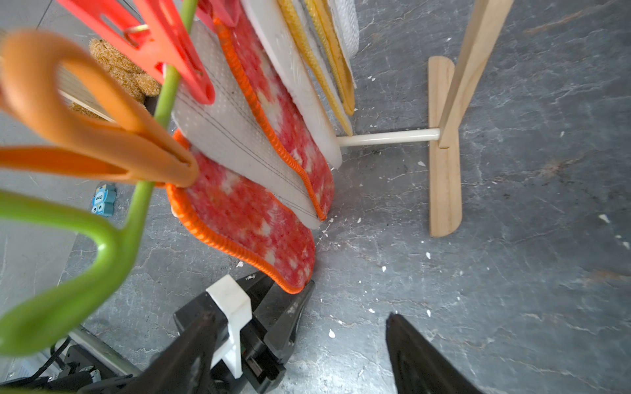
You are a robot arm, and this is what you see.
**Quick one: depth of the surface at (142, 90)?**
53.2 centimeters.

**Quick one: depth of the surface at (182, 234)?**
40.0 centimeters.

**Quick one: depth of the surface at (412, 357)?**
7.4 centimeters.

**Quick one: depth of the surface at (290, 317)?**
23.4 centimeters.

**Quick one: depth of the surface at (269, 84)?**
15.0 centimeters.

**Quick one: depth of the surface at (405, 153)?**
29.4 centimeters.

